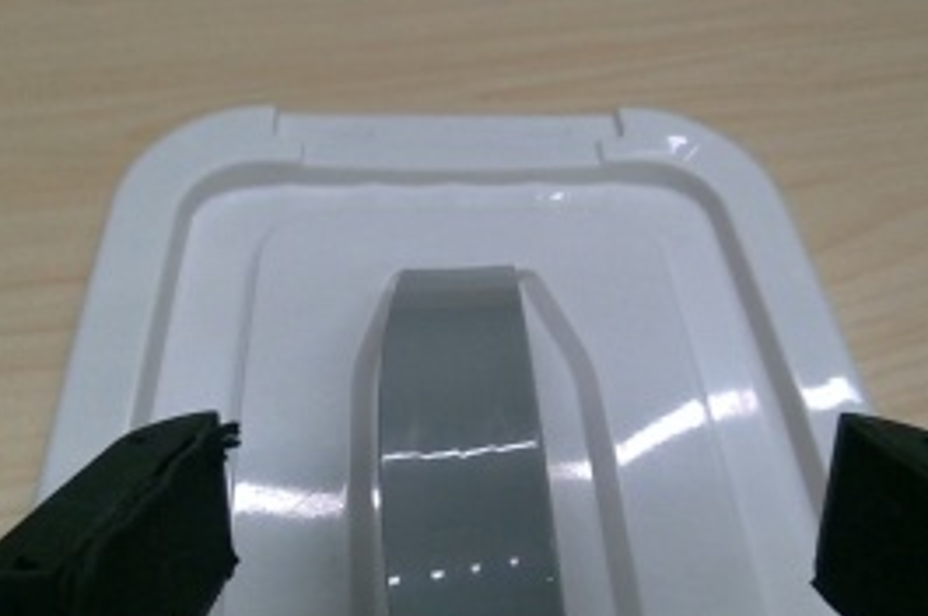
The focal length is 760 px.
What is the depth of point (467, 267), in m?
0.19
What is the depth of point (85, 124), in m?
0.21
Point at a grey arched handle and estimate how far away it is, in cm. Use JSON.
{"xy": [467, 432], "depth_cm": 11.8}
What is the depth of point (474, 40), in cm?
24.1
